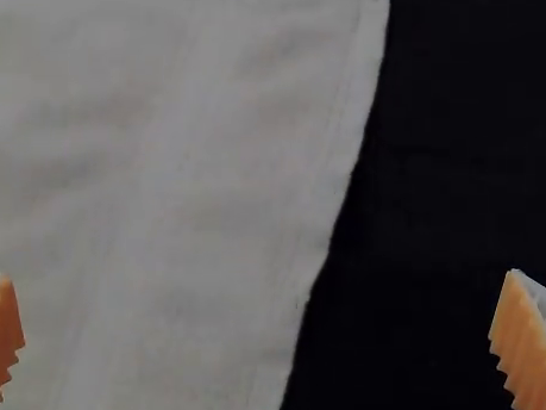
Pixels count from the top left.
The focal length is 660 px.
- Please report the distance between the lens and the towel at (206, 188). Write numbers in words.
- Twenty-six centimetres
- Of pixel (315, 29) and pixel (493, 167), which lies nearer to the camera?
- Pixel (493, 167)
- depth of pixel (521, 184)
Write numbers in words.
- Twenty-three centimetres
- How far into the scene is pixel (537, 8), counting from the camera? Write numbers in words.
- Twenty-six centimetres
